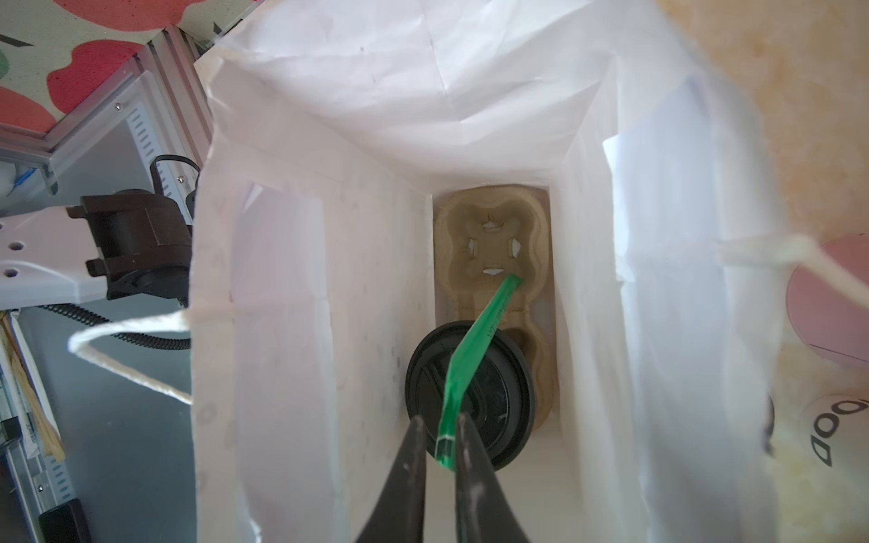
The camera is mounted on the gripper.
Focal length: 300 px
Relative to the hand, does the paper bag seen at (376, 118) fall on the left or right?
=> left
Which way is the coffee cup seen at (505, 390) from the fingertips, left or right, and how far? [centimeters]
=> 4.2 to the right
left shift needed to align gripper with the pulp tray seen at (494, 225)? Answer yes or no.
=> no
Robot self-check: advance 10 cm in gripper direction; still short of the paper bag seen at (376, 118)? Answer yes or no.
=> no
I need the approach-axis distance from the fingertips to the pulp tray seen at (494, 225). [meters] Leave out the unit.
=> 0.223
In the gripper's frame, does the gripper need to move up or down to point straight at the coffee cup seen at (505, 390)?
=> down
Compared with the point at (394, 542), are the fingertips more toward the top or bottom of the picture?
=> top
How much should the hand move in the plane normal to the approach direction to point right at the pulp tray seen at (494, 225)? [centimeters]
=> 5.8 to the right and 2.2 down
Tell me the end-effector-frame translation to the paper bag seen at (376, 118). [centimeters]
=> 2.4 to the left, 7.9 up and 7.3 forward
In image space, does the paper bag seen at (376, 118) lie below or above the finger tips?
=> above
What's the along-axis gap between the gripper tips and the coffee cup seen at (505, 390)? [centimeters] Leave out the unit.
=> 6.9
